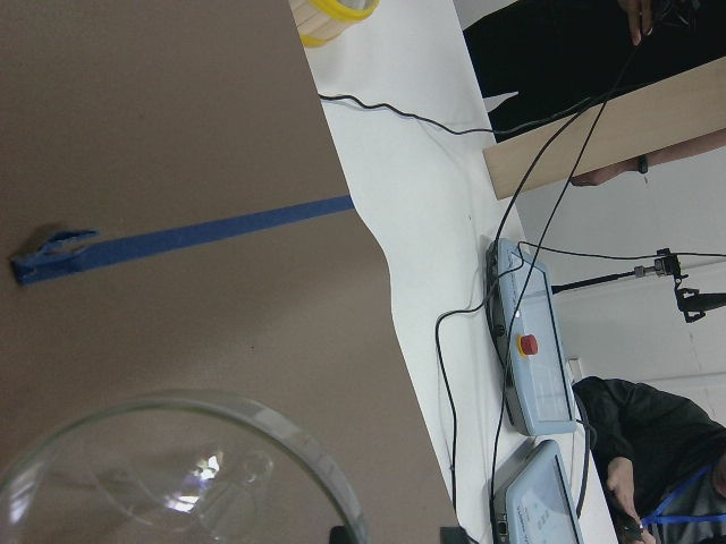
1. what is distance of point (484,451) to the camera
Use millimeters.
664 millimetres.
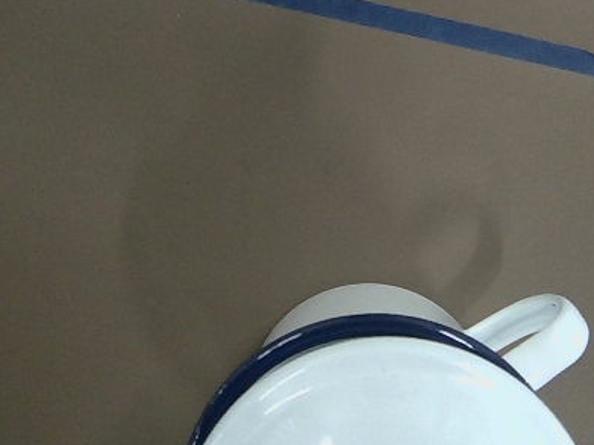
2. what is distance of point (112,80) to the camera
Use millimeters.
291 millimetres.
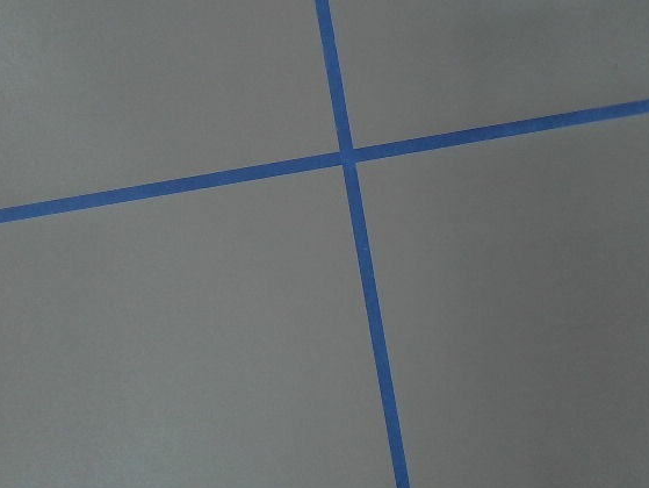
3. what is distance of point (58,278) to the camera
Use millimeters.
383 millimetres.
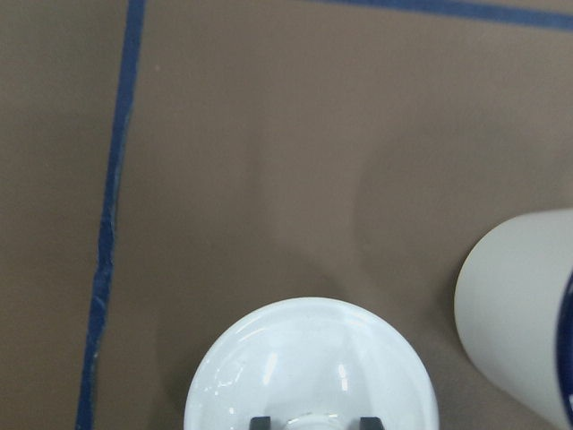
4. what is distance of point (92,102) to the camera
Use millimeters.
225 millimetres.
